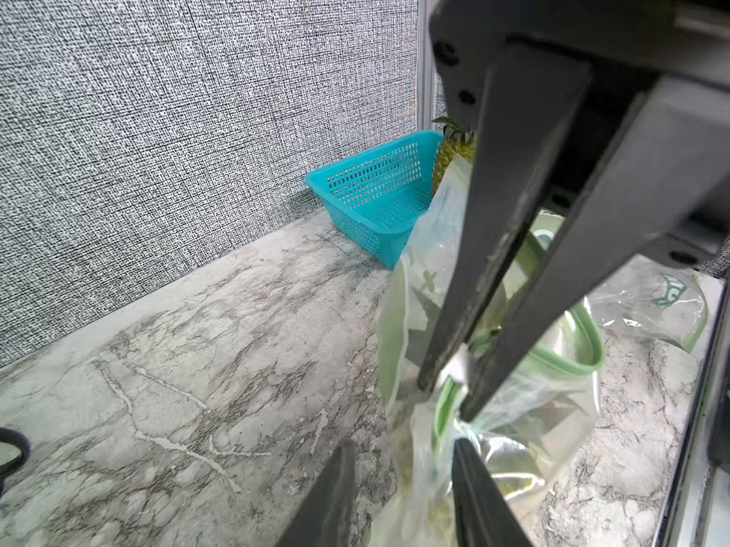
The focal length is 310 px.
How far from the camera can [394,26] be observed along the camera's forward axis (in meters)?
0.69

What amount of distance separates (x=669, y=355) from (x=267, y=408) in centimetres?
53.0

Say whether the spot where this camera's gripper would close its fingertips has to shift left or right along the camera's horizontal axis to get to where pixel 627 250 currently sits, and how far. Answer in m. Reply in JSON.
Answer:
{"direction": "right", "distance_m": 0.048}

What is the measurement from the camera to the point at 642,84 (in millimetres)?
56

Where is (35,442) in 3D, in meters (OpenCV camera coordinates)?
(-0.365, 0.178, 0.386)

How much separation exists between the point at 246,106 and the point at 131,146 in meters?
0.19

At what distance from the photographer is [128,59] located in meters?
0.48

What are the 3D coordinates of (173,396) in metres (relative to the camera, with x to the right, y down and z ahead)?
(-0.235, 0.144, 0.409)

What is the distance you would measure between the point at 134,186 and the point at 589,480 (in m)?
0.73

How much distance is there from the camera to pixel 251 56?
22.26 inches

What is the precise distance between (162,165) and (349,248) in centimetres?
33.5

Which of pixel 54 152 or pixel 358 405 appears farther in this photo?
pixel 54 152

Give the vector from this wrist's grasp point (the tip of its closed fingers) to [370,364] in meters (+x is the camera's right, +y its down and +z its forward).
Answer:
(-0.001, 0.062, 0.312)

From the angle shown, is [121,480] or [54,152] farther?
[54,152]

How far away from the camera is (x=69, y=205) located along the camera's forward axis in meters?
0.51

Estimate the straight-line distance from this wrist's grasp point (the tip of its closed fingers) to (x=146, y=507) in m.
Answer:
0.36

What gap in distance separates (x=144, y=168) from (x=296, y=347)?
1.248 ft

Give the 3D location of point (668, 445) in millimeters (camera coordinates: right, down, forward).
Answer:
(335, 178, 297)

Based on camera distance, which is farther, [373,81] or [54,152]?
[373,81]

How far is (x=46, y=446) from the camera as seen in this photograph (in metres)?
0.38

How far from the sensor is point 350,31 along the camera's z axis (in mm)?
637

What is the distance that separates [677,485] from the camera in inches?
10.71

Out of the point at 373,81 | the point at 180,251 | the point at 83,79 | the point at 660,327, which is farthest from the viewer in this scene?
the point at 373,81

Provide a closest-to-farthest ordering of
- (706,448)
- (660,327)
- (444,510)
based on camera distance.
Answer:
(444,510), (706,448), (660,327)

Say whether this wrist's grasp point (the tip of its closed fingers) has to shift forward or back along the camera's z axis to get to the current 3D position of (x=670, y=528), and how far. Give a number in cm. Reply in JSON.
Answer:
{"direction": "forward", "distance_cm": 15.8}

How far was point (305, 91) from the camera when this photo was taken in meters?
0.64

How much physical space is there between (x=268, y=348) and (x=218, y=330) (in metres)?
0.09
